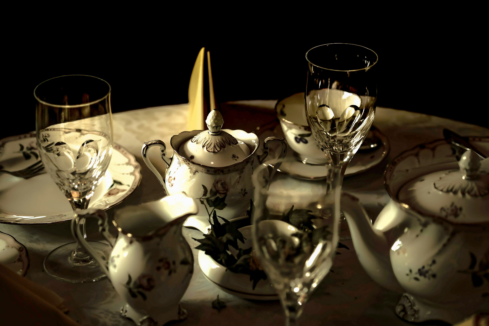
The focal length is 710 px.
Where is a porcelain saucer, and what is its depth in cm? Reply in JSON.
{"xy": [321, 170], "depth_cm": 85.4}
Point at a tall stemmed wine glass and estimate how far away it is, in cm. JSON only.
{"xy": [75, 158], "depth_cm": 69.1}
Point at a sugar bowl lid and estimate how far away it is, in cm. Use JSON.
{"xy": [214, 145], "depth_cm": 74.3}
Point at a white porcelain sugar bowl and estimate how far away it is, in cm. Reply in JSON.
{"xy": [212, 166], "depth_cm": 73.0}
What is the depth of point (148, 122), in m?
0.974
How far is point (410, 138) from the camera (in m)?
0.945
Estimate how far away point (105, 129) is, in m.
0.687
